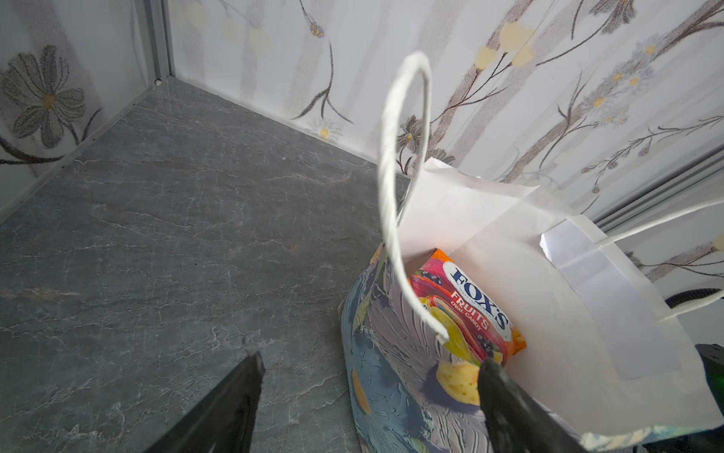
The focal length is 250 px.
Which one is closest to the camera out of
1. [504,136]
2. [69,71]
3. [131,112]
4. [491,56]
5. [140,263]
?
[140,263]

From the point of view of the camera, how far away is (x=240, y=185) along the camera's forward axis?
401 mm

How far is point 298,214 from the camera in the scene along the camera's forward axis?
16.56 inches

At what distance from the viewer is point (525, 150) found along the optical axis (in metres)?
0.63

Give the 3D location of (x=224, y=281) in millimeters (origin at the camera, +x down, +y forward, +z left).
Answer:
(67, 316, 182)

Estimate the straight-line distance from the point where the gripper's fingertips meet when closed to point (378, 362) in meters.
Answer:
0.09

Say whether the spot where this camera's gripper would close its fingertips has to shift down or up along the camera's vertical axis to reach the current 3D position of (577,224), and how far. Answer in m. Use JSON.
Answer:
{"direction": "up", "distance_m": 0.051}

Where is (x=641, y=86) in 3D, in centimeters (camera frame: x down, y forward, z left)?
(-27.0, 52.6, -56.6)

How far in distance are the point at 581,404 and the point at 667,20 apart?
637 mm

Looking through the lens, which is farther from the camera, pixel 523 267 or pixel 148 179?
pixel 148 179

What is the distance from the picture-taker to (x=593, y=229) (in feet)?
0.72

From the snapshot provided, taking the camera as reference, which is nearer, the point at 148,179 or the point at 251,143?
the point at 148,179

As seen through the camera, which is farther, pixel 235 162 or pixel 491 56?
pixel 491 56

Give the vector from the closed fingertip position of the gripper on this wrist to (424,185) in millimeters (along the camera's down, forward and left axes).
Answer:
(-80, 114, -46)

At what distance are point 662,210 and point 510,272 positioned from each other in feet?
2.54

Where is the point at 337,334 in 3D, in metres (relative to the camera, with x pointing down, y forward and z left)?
(0.139, 0.342, 0.044)

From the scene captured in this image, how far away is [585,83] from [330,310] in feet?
2.14

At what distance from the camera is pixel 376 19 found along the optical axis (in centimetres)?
43.9

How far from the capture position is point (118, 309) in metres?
0.26

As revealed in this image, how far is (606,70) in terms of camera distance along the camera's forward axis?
0.50 m

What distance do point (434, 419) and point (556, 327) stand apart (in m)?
0.18

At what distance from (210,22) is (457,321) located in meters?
0.58

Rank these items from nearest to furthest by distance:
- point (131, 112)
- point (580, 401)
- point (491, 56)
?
1. point (580, 401)
2. point (131, 112)
3. point (491, 56)

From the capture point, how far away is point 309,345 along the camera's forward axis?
0.32 meters

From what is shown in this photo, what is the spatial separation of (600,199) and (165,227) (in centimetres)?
104.7

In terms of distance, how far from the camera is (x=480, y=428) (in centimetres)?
12.2

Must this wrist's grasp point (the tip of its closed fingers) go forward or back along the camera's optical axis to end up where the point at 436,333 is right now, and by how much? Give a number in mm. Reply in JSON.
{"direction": "forward", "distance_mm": 18}
